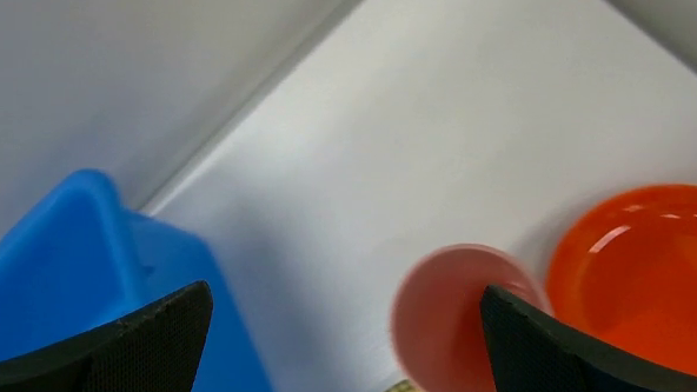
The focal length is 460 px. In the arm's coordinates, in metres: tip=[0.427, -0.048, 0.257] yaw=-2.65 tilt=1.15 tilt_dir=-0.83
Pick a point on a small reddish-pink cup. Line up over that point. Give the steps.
Small reddish-pink cup: at (452, 326)
Spot straight below the gripper: (503, 319)
Offset right in the picture: about -0.025 m
Offset up in the picture: about -0.006 m
Picture right, in the arm's axes = (cos(yaw), sin(yaw)) = (cos(-2.65), sin(-2.65)) = (-0.882, -0.472)
Picture up, in the arm's axes = (-sin(yaw), cos(yaw)) = (0.472, -0.882)
Move = offset right * picture right + offset up * picture up = -0.025 * (-0.882, -0.472) + (-0.006) * (0.472, -0.882) = (0.019, 0.017) m
New position = tip + move = (0.427, -0.048) + (0.019, 0.017) = (0.446, -0.031) m
Length of the move = sqrt(0.019^2 + 0.017^2) = 0.025 m
Lined up already (within 0.02 m)? 0.025 >= 0.02, so no
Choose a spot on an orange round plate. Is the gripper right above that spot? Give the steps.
Orange round plate: at (646, 279)
Spot straight below the gripper: (503, 319)
Offset right in the picture: about 0.099 m
Offset up in the picture: about 0.025 m
Picture right, in the arm's axes = (cos(yaw), sin(yaw)) = (cos(-2.65), sin(-2.65)) = (-0.882, -0.472)
Picture up, in the arm's axes = (-sin(yaw), cos(yaw)) = (0.472, -0.882)
Move = offset right * picture right + offset up * picture up = 0.099 * (-0.882, -0.472) + 0.025 * (0.472, -0.882) = (-0.076, -0.069) m
New position = tip + move = (0.427, -0.048) + (-0.076, -0.069) = (0.351, -0.117) m
Length of the move = sqrt((-0.076)^2 + (-0.069)^2) = 0.103 m
Lined up (within 0.02 m)? 0.103 >= 0.02, so no
